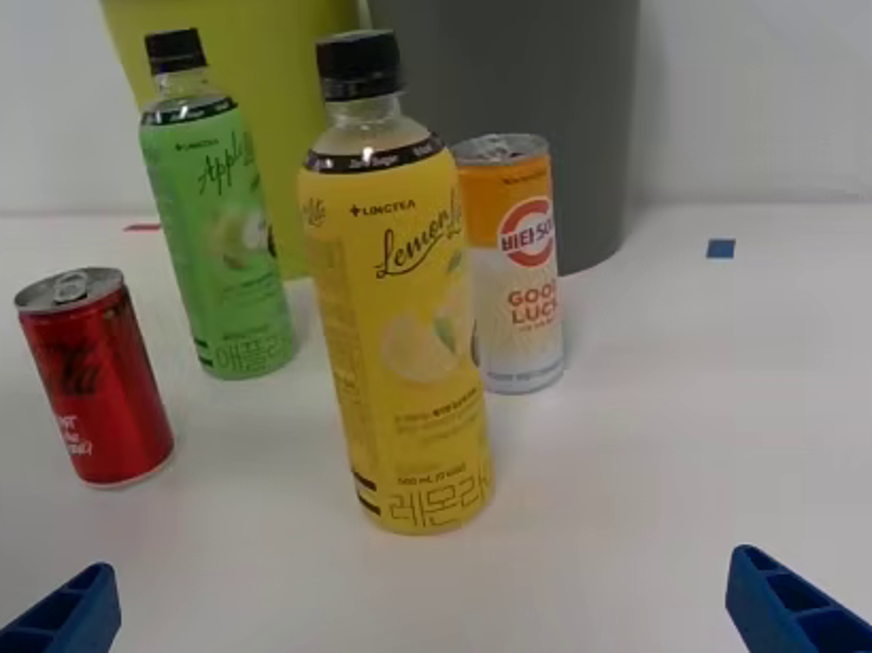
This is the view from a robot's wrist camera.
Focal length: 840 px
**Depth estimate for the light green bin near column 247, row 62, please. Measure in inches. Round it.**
23

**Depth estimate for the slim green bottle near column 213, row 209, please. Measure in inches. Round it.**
19

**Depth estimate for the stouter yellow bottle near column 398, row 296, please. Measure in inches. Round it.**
12

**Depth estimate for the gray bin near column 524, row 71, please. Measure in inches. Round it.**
21

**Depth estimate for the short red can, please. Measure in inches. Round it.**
16

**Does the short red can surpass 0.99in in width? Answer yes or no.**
yes

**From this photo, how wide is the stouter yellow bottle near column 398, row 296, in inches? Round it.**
2

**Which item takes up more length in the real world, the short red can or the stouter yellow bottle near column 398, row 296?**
stouter yellow bottle

